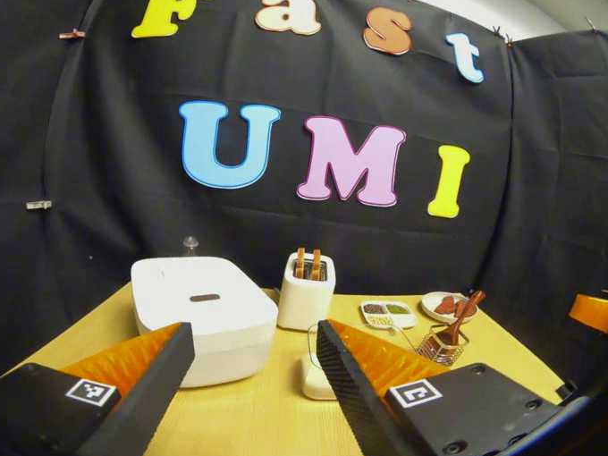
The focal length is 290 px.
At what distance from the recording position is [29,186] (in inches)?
23.46

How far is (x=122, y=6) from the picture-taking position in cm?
58.8

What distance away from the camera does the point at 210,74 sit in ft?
2.471

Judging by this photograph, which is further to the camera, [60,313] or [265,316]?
[60,313]

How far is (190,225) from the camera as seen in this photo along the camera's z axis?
87.4 cm

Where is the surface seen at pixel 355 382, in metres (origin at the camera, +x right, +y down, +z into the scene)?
(0.022, 0.066, 0.092)

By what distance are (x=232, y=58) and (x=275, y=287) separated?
88.2cm

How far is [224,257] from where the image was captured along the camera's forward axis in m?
0.914

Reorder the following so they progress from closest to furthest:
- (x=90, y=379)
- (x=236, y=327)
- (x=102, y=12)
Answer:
(x=90, y=379), (x=236, y=327), (x=102, y=12)

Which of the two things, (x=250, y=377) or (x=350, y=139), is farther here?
(x=350, y=139)

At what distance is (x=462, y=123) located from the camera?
873mm

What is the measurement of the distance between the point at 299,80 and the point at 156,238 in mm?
752

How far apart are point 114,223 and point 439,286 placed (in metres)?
1.233

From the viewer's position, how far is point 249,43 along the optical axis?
2.435 feet

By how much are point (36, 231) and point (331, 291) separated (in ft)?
3.140

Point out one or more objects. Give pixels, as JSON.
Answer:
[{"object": "table", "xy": [259, 432]}]

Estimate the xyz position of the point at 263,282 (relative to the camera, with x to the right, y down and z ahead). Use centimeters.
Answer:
(-13.2, 21.0, 94.7)

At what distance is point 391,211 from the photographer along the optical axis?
3.100 feet
